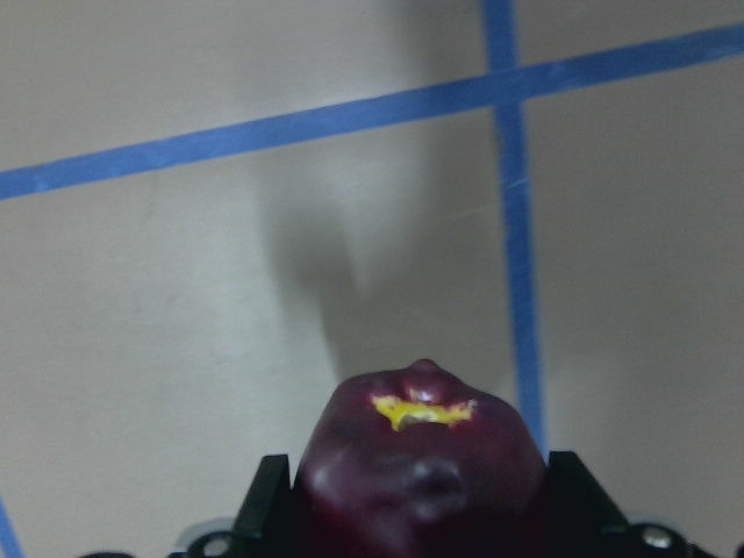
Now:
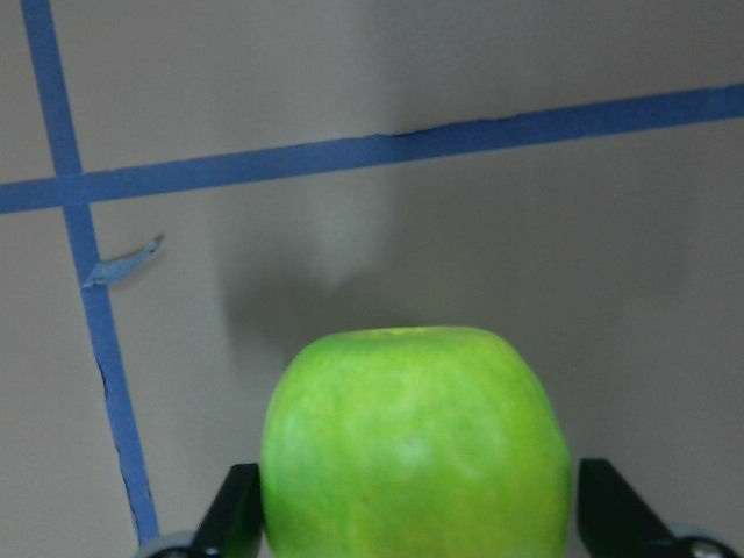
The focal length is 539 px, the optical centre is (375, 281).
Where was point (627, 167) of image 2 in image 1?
out of view
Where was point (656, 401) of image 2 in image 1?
out of view
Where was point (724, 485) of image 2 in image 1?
out of view
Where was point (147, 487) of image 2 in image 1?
out of view
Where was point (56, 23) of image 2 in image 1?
out of view
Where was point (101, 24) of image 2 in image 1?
out of view
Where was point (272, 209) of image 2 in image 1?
out of view
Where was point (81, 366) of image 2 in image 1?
out of view
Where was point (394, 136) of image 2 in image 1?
out of view
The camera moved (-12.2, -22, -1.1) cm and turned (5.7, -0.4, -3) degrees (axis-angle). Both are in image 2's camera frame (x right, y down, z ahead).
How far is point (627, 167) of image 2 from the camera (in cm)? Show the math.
In image 1: out of view, so can't triangulate
Depth by eye ≈ 16.2 cm
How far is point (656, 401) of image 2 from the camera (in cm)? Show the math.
In image 1: out of view, so can't triangulate
Depth by eye ≈ 17.5 cm
